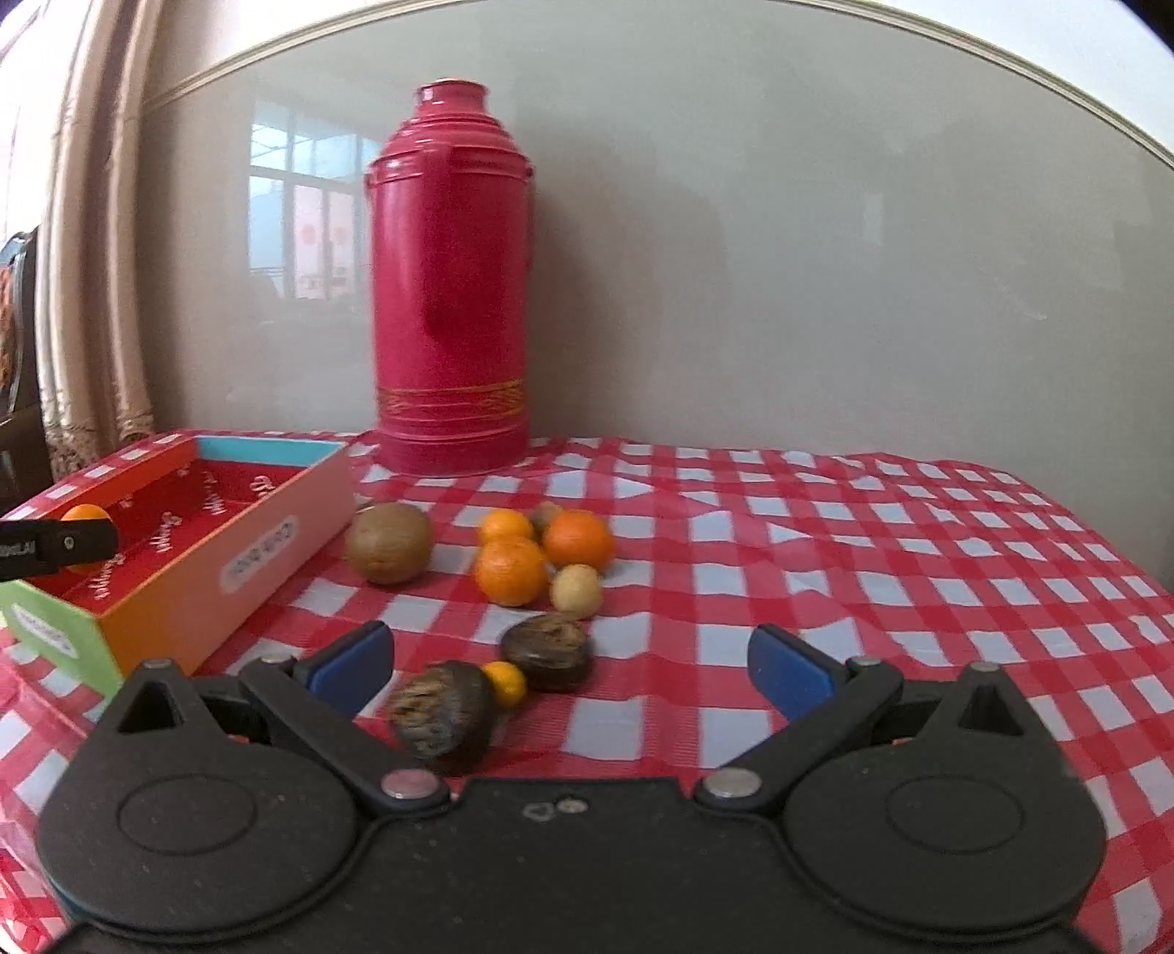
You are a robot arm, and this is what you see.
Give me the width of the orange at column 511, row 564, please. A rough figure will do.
About 0.04 m.

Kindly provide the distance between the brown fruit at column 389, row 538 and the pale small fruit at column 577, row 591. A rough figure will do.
About 0.11 m.

